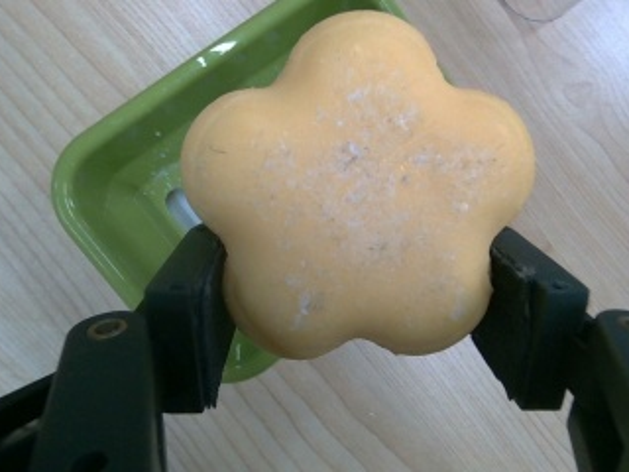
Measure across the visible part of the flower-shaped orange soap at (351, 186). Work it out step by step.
Physical size ~ 5.2 cm
Endpoints: (274, 83), (463, 334)
Size in the image = sqrt((463 - 274)**2 + (334 - 83)**2) = 314 px
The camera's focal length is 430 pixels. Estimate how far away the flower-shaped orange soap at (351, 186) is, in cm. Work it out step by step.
Distance = focal length * physical size / size in the image = 430 * 5.2 / 314 = 7.1 cm
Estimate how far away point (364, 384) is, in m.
0.17
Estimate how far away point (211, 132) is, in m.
0.07
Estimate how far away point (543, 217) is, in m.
0.18
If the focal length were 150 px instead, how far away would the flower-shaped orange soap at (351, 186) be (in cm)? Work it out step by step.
Distance = focal length * physical size / size in the image = 150 * 5.2 / 314 = 2.5 cm
